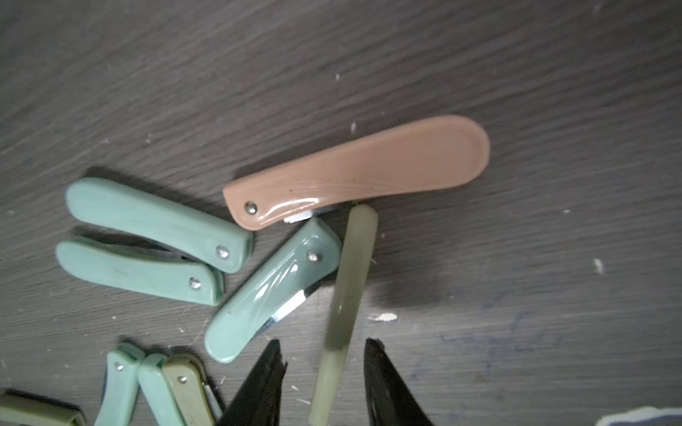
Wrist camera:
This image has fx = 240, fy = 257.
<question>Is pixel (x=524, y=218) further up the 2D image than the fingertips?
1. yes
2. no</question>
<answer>1. yes</answer>
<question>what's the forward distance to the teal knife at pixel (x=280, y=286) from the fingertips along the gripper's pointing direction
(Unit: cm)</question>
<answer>2.3 cm.</answer>
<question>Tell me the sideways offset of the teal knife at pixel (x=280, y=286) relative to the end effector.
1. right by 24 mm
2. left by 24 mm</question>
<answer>2. left by 24 mm</answer>
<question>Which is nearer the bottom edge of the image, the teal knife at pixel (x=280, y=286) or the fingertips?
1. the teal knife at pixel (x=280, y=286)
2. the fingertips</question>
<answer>2. the fingertips</answer>
